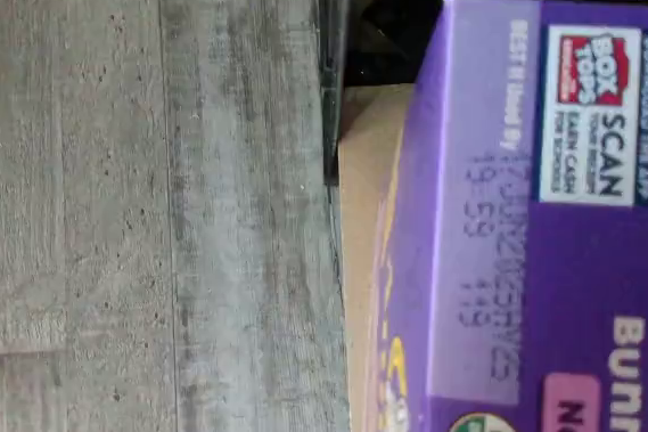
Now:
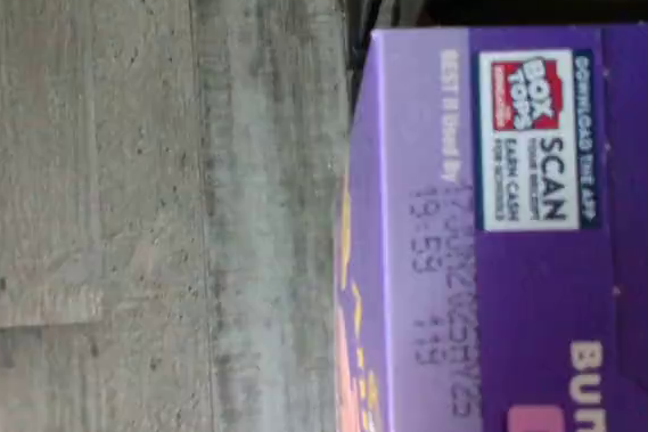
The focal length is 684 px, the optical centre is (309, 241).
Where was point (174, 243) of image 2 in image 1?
[141, 268]
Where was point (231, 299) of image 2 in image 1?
[199, 326]
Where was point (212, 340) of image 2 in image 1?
[178, 369]
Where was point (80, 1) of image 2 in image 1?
[48, 20]
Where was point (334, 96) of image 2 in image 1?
[307, 114]
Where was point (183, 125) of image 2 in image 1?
[152, 146]
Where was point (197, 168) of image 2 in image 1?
[165, 189]
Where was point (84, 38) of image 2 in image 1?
[52, 57]
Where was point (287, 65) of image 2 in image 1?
[260, 83]
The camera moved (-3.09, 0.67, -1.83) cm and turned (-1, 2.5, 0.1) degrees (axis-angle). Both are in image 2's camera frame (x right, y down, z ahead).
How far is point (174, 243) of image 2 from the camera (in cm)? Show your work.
Same point in image 1: (141, 268)
Lens distortion: small
Corrected for the turn = (141, 268) rotated by (1, -2.5, -0.1) degrees = (109, 257)
Parallax in x = 109 - 174 = -65 px
Pixels from centre = 109 - 309 = -200 px
Depth = (focal length * move right - pixels from centre * move ahead) / parallax = (684 * (-3.09) - (-200) * (-1.83)) / (-65) = (-2113.56 - 366) / (-65) = -2479.56 / (-65) = 38.1 cm
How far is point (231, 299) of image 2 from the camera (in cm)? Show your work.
Same point in image 1: (199, 326)
Lens distortion: small
Corrected for the turn = (199, 326) rotated by (1, -2.5, -0.1) degrees = (169, 315)
Parallax in x = 169 - 231 = -62 px
Pixels from centre = 169 - 309 = -140 px
Depth = (focal length * move right - pixels from centre * move ahead) / parallax = (684 * (-3.09) - (-140) * (-1.83)) / (-62) = (-2113.56 - 256.2) / (-62) = -2369.76 / (-62) = 38.2 cm
